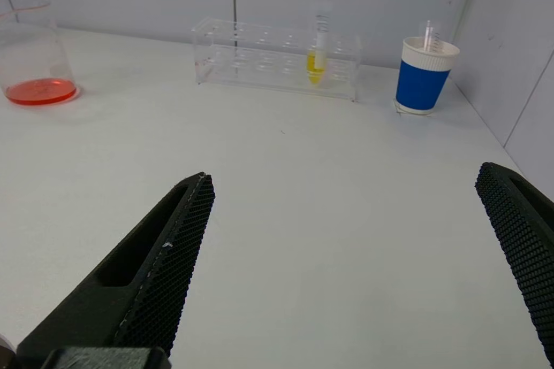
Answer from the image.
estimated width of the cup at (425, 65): 6.3 cm
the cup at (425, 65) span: 8.9 cm
